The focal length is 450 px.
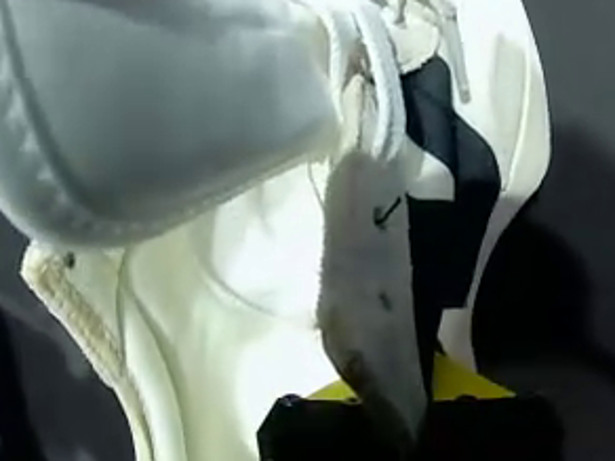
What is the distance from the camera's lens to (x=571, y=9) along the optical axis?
17.3cm

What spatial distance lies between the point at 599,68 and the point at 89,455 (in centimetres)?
42.8

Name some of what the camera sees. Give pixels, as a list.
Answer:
- shoe (298, 194)

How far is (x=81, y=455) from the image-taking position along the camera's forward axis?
0.300 m

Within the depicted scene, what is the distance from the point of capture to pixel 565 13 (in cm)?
17.4

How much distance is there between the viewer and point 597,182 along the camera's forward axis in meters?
0.170

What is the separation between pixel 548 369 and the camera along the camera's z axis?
0.581 ft

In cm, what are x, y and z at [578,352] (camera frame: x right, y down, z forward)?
(12.0, 5.9, 17.2)

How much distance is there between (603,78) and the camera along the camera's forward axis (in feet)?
0.550

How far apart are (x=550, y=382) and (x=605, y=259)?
6.3 cm

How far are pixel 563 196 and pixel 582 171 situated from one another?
0.050 feet

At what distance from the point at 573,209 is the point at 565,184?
12 millimetres

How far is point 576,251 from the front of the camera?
0.569 ft

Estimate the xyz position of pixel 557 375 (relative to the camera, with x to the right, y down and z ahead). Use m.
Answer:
(0.111, 0.070, 0.175)

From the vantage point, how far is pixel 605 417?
0.164 metres
